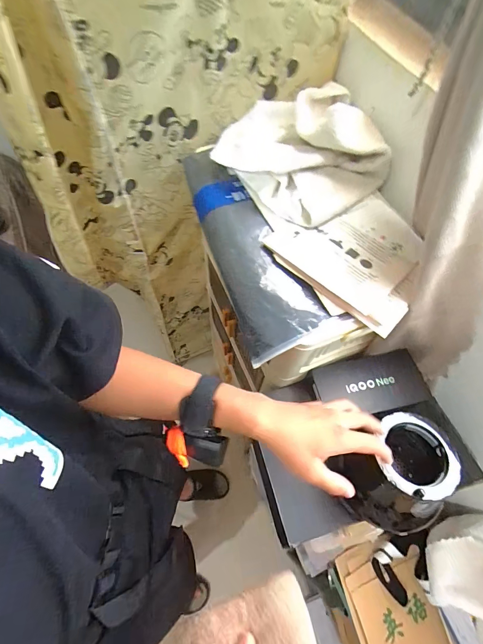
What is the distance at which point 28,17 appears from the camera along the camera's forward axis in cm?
36.0

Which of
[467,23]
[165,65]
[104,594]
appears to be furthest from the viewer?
[165,65]

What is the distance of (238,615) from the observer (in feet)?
1.081

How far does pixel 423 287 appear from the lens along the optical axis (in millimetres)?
406

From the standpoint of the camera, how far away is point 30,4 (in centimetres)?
33.7

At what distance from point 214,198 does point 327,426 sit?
38.4 cm

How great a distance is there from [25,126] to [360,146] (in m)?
0.485

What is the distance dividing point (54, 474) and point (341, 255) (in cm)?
42.3

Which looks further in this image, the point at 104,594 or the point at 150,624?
the point at 150,624

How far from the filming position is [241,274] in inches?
17.61

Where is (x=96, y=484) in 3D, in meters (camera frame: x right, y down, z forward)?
(-0.149, 0.167, 0.327)

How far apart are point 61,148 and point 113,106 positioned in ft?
0.786

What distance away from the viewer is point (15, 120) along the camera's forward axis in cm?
39.2

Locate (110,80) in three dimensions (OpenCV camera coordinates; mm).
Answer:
(-164, -302, 398)

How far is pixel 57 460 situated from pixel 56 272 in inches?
6.37

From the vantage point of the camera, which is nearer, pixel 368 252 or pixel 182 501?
pixel 368 252

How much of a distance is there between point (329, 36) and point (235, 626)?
78.5 centimetres

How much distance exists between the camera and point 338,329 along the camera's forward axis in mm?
419

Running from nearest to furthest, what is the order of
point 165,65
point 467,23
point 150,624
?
point 467,23 → point 165,65 → point 150,624

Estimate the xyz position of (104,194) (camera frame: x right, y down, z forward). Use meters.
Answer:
(-0.238, -0.223, 0.555)

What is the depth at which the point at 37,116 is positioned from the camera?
1.255 ft

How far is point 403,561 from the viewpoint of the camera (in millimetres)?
595
